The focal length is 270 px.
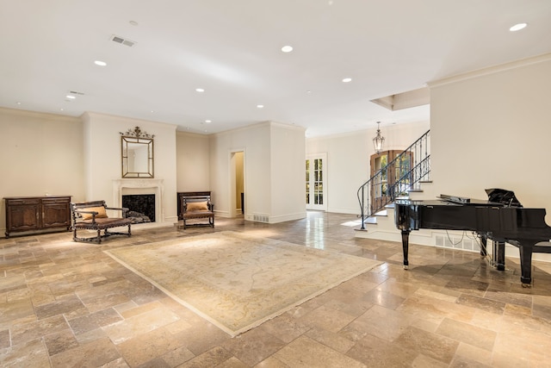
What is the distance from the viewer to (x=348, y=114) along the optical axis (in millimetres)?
7355

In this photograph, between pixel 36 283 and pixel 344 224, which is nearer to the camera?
pixel 36 283

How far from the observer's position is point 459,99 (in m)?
4.68

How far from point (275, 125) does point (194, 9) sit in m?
5.42

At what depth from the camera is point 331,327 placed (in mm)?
2279

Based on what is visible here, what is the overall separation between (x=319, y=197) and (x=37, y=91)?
9017 mm

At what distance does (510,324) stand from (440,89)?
13.1 ft

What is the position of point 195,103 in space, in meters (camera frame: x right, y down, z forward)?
(-1.83, -1.84, 6.25)

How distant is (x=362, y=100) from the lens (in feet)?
20.0

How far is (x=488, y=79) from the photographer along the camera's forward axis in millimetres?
4406

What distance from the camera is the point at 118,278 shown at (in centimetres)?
351

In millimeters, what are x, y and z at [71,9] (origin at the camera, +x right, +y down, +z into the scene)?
(-2124, -1806, 2834)

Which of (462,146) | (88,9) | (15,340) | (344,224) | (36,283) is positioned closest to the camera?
(15,340)

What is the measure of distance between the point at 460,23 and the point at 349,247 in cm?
359

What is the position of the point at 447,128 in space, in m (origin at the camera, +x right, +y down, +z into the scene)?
(3.03, -0.97, 4.82)

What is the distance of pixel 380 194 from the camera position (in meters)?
9.39

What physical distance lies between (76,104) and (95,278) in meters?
4.64

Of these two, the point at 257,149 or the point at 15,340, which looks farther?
the point at 257,149

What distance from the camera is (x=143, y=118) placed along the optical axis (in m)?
7.62

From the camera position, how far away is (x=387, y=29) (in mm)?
3252

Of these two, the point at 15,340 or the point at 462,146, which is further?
the point at 462,146

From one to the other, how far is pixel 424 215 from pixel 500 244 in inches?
46.0

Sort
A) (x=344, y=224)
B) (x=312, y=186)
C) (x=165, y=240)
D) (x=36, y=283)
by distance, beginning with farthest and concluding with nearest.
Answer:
(x=312, y=186) > (x=344, y=224) > (x=165, y=240) > (x=36, y=283)
